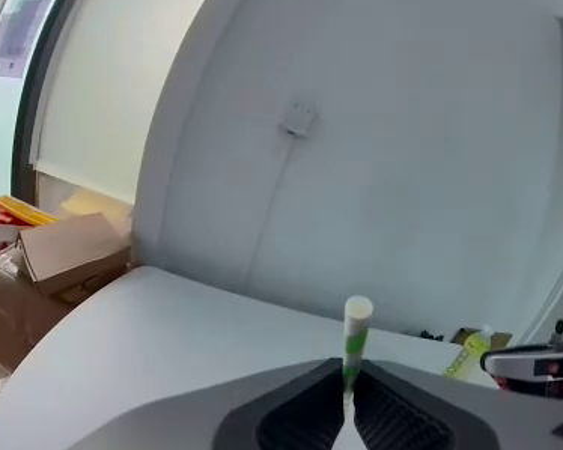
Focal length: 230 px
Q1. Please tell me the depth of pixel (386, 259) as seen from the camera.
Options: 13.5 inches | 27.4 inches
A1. 27.4 inches

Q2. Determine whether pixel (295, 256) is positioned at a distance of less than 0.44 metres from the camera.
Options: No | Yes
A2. No

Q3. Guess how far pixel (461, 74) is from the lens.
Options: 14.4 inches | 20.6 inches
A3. 20.6 inches

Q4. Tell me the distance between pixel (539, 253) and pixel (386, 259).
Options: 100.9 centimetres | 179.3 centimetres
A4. 100.9 centimetres

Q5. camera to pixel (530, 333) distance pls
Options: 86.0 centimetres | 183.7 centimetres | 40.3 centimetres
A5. 86.0 centimetres

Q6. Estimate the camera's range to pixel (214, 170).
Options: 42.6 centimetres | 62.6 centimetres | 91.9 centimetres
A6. 62.6 centimetres

